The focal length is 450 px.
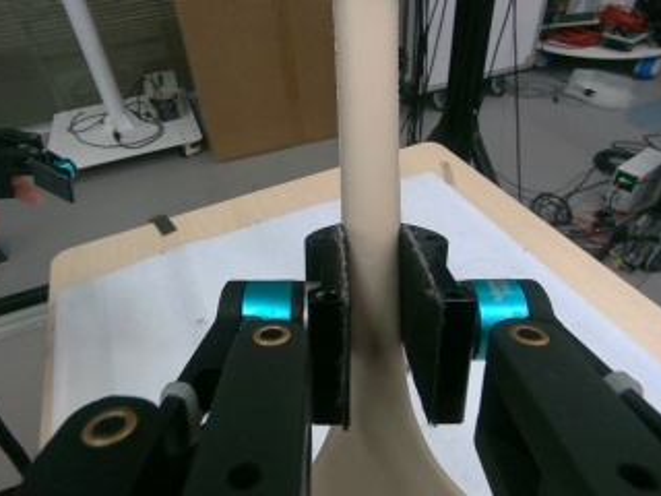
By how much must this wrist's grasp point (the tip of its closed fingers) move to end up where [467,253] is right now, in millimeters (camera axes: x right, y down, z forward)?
(150, 0, 403)

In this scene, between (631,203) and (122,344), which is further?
(631,203)

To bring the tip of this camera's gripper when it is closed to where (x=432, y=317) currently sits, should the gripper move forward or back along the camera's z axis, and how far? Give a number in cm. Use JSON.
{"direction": "back", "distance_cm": 3.5}

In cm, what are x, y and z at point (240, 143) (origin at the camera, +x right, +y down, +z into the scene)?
(-39.6, -46.0, 197.5)

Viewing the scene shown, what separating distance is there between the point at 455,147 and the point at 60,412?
1364 mm

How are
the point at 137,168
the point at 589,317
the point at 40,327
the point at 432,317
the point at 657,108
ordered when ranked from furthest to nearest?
the point at 657,108, the point at 137,168, the point at 40,327, the point at 589,317, the point at 432,317

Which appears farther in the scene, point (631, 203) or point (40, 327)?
point (631, 203)

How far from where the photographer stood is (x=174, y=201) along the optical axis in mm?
1774

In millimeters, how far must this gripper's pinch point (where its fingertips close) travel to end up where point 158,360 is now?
376

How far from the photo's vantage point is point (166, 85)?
7.181 feet

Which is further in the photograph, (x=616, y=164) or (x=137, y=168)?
(x=137, y=168)

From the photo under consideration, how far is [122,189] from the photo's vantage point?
6.107 feet

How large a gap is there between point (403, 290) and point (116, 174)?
210.6 centimetres

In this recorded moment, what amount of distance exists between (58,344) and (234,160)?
1.61 m

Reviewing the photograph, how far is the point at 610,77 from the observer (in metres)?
2.36

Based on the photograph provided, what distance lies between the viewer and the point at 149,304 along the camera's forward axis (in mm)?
487

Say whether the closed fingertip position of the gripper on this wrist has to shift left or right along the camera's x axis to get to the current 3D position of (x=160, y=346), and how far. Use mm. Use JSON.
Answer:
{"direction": "left", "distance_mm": 176}

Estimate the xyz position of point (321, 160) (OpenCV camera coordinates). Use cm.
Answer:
(-4.0, -38.0, 194.7)

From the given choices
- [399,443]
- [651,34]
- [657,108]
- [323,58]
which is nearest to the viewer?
[399,443]

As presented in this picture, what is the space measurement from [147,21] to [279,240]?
2064 millimetres

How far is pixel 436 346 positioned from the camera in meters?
0.08

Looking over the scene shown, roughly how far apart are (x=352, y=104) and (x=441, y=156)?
655 mm

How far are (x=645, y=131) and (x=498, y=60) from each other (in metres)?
0.73

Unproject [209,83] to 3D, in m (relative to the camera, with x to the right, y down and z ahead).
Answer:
(-0.480, -0.653, 1.774)

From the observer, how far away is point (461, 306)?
2.89 inches

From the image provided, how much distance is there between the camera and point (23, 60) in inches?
82.45

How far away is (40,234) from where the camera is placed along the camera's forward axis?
5.456 feet
